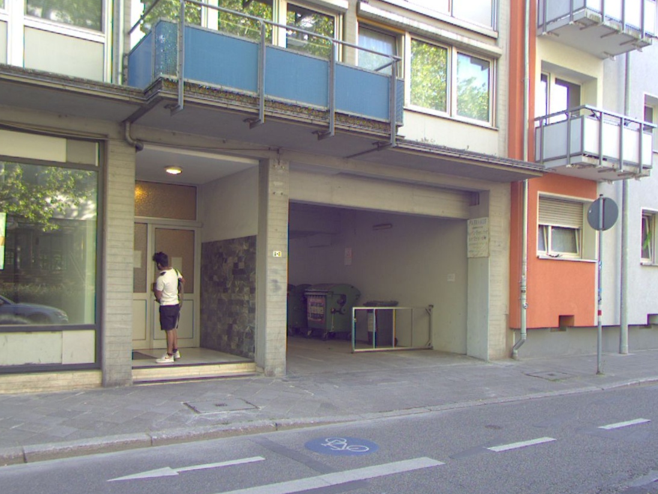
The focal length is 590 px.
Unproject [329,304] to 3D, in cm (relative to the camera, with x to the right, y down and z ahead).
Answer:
(-2, 142, 1526)

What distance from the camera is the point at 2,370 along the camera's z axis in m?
7.10

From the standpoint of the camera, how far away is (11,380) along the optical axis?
282 inches

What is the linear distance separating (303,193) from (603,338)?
8850 millimetres

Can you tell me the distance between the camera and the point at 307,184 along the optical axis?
10.6 metres

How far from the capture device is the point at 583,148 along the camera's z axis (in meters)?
12.4

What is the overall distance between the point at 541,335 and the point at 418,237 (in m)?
3.39

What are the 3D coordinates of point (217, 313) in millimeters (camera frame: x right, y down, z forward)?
(-2141, 1218, 11087)

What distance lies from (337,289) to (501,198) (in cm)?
464

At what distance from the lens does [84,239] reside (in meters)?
8.35

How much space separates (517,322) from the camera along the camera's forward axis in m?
12.7

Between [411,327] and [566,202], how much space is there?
450cm

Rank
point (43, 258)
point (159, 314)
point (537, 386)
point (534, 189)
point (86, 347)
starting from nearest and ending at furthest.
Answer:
point (86, 347), point (159, 314), point (537, 386), point (43, 258), point (534, 189)

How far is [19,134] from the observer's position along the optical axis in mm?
7334

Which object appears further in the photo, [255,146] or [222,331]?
[222,331]

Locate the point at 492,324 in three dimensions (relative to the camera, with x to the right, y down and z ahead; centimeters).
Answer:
(334, 156, 1256)

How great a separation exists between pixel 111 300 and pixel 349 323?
8654mm

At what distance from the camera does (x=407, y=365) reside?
10.7 metres

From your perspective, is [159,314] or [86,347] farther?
[159,314]

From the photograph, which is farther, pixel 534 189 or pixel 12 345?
pixel 534 189

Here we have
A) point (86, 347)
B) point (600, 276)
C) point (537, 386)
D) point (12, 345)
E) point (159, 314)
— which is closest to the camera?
point (12, 345)

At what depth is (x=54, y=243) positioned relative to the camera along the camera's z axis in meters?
10.4

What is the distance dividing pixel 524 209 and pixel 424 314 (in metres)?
3.10
